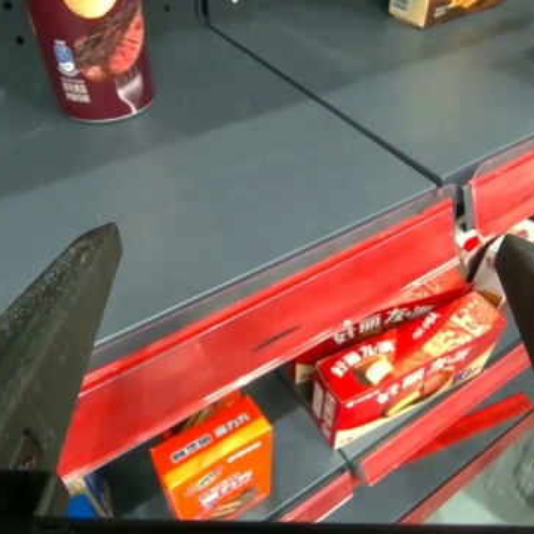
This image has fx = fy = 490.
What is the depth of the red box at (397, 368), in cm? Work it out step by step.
True size ≈ 25.2 cm
Endpoints: (313, 412), (500, 315)
Size in the image = sqrt((500 - 313)^2 + (412 - 315)^2) = 211 px
Depth = focal length * true size / size in the image = 490 * 25.2 / 211 = 58.5 cm
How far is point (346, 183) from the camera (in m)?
0.271
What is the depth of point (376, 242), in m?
0.247
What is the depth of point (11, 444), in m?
0.076
